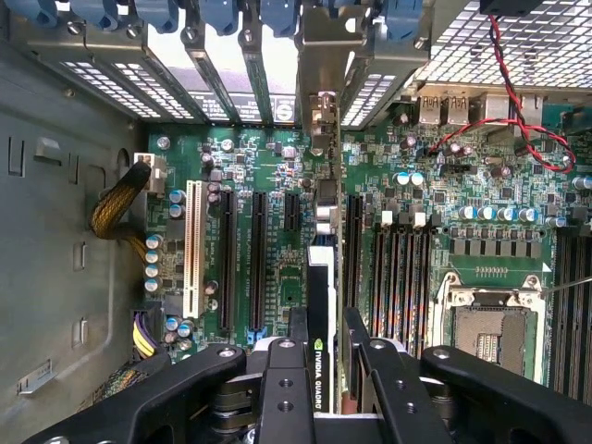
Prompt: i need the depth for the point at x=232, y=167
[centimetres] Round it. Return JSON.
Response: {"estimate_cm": 24}

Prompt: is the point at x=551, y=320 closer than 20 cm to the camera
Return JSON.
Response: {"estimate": false}

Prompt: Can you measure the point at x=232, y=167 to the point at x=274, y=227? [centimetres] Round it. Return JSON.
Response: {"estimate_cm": 5}

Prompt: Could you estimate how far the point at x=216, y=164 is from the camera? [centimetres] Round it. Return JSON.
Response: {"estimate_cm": 24}

